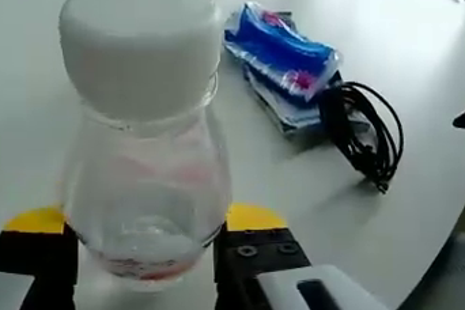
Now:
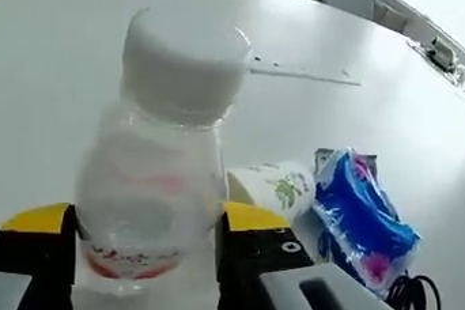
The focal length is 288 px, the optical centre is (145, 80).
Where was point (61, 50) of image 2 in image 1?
[26, 9]
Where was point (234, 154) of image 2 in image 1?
hidden
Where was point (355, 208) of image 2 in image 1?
[265, 41]
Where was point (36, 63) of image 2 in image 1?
[9, 22]
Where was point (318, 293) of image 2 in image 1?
on the gripper
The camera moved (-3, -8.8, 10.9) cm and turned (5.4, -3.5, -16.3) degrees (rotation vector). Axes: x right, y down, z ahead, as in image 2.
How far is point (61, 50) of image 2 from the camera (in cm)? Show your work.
In image 1: (26, 9)
Lens distortion: too large to triangulate
Depth ≈ 37.0 cm
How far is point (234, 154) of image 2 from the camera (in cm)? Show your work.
In image 1: hidden, so can't triangulate
Depth ≈ 27.2 cm
